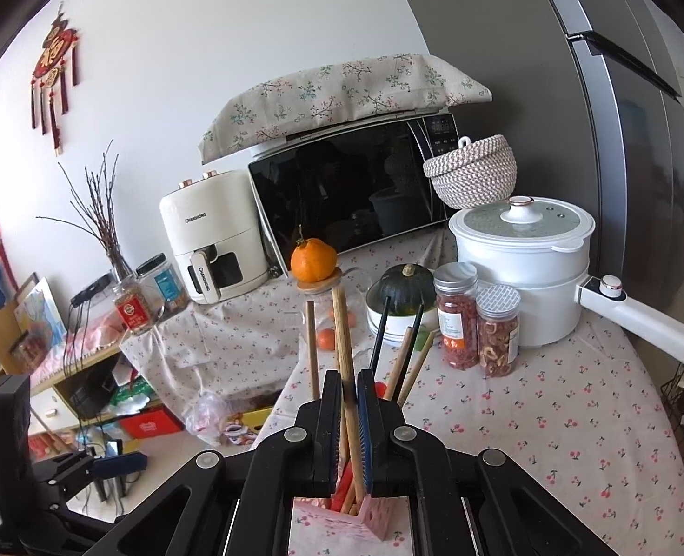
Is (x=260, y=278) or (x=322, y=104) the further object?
(x=260, y=278)

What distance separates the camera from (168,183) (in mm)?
746

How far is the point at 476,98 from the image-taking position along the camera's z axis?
46.5 cm

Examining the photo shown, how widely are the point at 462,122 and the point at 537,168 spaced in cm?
31.7

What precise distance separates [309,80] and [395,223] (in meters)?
0.352

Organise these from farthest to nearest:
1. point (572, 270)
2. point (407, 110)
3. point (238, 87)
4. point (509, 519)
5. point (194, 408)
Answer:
point (238, 87), point (194, 408), point (407, 110), point (572, 270), point (509, 519)

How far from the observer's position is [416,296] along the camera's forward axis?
441 mm

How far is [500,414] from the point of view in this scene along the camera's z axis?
28.9 cm

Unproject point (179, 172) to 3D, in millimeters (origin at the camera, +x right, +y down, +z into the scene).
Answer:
(-500, -337, 743)

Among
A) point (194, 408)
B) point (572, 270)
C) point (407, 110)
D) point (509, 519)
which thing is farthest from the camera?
point (194, 408)

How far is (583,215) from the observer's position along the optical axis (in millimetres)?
309

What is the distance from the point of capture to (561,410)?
0.250 meters

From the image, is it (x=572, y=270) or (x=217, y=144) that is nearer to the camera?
(x=572, y=270)

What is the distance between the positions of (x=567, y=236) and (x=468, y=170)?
18.9cm

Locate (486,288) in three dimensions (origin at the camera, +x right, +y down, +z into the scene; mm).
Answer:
(188, 10, 341)

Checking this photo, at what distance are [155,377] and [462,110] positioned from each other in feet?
3.925

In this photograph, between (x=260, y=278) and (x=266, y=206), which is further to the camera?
(x=260, y=278)

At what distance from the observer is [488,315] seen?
0.306m

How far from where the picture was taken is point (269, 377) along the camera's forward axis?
672 mm

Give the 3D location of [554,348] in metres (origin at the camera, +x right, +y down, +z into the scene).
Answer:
(0.325, 0.099, 0.341)

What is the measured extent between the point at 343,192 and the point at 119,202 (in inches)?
30.02

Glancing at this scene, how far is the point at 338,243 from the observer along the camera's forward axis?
23.76 inches

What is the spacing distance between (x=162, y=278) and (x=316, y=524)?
0.644 meters
